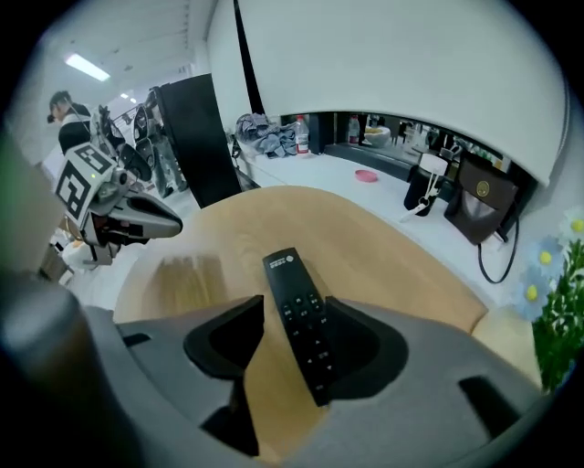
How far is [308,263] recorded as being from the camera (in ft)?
0.557

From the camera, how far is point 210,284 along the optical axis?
158mm

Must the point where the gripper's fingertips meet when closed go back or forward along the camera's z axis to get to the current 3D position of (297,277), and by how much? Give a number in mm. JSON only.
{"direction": "forward", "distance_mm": 32}

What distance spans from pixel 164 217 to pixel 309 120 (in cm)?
77.6

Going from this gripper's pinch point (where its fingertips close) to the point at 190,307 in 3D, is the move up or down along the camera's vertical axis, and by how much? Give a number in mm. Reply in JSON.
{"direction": "down", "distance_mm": 43}

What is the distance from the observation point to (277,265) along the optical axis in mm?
152

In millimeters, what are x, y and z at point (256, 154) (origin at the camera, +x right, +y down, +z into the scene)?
(-253, -537, 899)

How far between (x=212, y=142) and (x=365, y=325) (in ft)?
4.042

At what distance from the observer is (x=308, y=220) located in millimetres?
229

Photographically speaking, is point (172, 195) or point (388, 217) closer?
point (388, 217)

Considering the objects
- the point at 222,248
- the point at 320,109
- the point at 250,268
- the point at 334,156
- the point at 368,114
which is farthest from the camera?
the point at 334,156

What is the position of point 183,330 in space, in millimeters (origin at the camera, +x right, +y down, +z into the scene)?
(-47, 44, 43)

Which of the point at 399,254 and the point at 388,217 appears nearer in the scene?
the point at 399,254

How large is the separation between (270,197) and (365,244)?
0.212 m

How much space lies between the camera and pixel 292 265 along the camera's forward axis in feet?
0.489

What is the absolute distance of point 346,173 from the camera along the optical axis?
1.740 feet

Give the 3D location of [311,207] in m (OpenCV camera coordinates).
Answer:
(0.036, -0.042, 0.254)

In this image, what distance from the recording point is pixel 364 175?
0.478 metres

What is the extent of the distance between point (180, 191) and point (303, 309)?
242.0cm

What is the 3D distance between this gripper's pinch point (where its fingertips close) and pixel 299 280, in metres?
0.033

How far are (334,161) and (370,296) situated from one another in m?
0.675

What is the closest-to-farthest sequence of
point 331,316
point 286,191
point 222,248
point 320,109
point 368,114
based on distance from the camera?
point 331,316
point 222,248
point 286,191
point 368,114
point 320,109

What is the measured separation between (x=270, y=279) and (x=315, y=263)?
0.059 m

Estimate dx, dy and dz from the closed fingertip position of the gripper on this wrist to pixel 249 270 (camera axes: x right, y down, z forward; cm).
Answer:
(-4.8, -0.1, 6.4)

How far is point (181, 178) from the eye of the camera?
1.713m

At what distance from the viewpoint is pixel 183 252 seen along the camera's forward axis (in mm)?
203

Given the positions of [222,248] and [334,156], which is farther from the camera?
[334,156]
